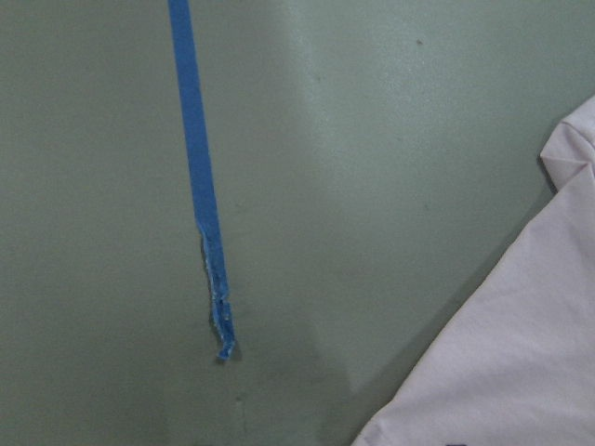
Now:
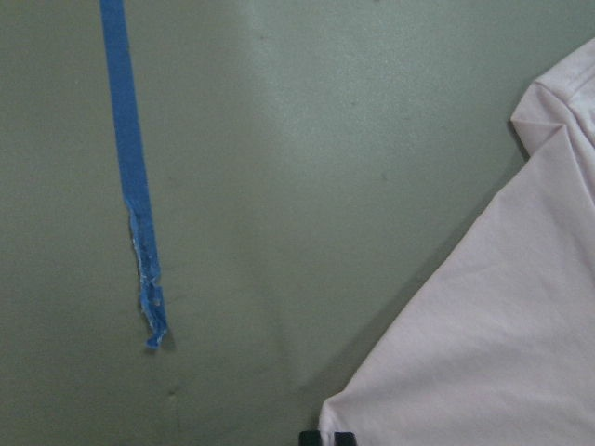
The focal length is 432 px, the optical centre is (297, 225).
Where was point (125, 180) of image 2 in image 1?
[198, 206]
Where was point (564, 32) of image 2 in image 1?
[590, 75]
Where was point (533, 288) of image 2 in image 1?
[559, 311]
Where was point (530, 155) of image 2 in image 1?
[558, 189]
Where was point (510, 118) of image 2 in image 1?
[540, 154]
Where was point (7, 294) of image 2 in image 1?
[95, 307]
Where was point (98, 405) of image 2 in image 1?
[175, 408]
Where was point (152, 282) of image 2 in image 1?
[221, 298]
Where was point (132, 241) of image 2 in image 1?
[204, 261]
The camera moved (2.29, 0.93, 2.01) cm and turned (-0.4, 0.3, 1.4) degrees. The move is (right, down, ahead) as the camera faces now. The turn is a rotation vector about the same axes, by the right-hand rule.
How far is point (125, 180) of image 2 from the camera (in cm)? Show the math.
Match in image 1: (198, 206)
Lens distortion: small
With the camera's turn undone = (198, 206) rotated by (0.4, -0.3, -1.4) degrees = (195, 205)
Shift in x = 195 - 125 = 70 px
Pixels from centre = 195 - 297 = -102 px
Depth = (focal length × move right - pixels from centre × move ahead) / shift = (432 × 2.29 - (-102) × 2.01) / 70 = (989.28 - (-205.02)) / 70 = 1194.3 / 70 = 17.1 cm
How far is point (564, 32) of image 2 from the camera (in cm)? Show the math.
Match in image 1: (590, 75)
Lens distortion: small
With the camera's turn undone = (590, 75) rotated by (0.4, -0.3, -1.4) degrees = (584, 65)
Shift in y = 65 - 32 = 33 px
Pixels from centre = 65 - 225 = -160 px
Depth = (focal length × move down - pixels from centre × move ahead) / shift = (432 × 0.93 - (-160) × 2.01) / 33 = (401.76 - (-321.6)) / 33 = 723.36 / 33 = 21.9 cm
